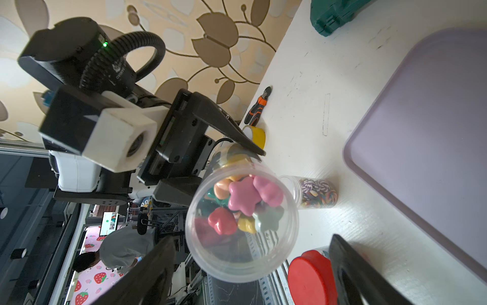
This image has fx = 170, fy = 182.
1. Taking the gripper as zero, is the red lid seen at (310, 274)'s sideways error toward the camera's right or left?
Right.
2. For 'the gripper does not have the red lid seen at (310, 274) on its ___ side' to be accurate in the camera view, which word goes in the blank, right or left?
Left.
